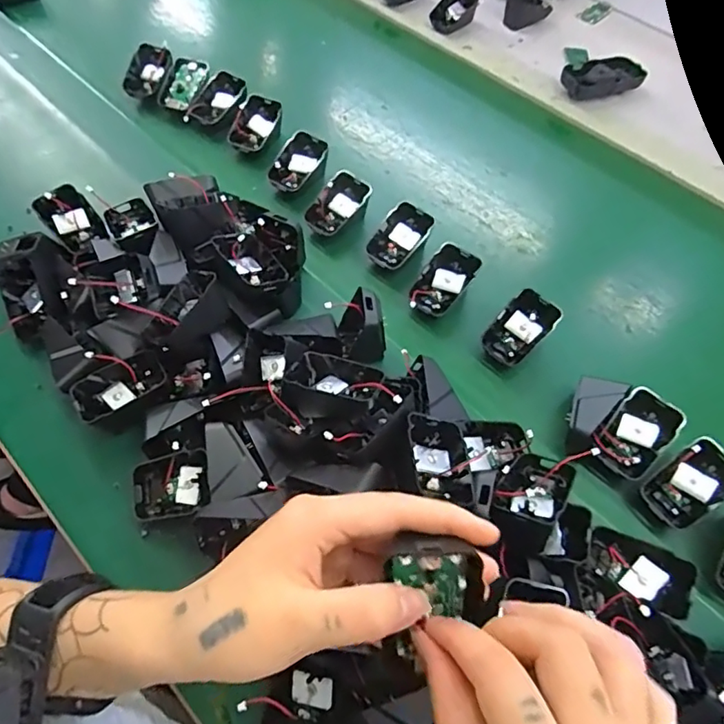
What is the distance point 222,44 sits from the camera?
3.385ft

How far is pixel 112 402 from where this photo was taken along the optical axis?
0.426 m

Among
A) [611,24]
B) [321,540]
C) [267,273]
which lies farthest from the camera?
[611,24]

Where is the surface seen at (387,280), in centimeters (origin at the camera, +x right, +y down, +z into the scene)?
(2.5, -8.2, 53.9)

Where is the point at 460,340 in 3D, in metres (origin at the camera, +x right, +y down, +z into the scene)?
(0.095, -0.021, 0.510)

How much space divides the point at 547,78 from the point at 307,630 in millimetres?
752

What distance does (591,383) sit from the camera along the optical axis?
1.449 ft

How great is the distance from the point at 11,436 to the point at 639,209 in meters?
0.687

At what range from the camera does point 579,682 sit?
0.188m

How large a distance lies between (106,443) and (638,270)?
0.604 m

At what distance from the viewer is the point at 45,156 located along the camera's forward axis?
0.609 m

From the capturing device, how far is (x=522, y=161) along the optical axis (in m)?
0.638

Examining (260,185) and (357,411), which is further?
(260,185)

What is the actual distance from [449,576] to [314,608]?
0.061m

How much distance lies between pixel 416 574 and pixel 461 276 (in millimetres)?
335

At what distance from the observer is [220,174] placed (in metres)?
0.623

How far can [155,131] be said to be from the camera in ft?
2.136

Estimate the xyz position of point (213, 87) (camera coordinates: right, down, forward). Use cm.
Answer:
(-17.6, -32.5, 63.2)

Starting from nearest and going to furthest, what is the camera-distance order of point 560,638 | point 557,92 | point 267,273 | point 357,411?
point 560,638, point 357,411, point 267,273, point 557,92

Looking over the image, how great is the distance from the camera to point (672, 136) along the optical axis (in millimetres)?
679

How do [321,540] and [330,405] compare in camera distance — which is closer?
[321,540]

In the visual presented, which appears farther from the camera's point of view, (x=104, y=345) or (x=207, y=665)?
(x=104, y=345)

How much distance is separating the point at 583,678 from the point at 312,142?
535mm
